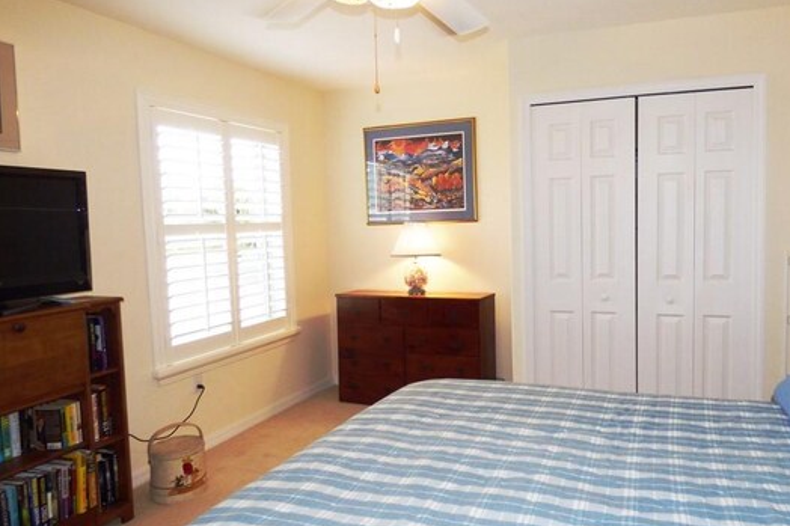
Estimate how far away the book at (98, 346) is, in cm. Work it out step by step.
Edge pixels: (96, 314), (99, 371)
Actual size ~ 25.4 cm
Apparent size = sqrt((99 - 96)**2 + (371 - 314)**2) = 57 px
Focal length ~ 550 px
Distance = focal length * actual size / apparent size = 550 * 25.4 / 57 = 245.1 cm
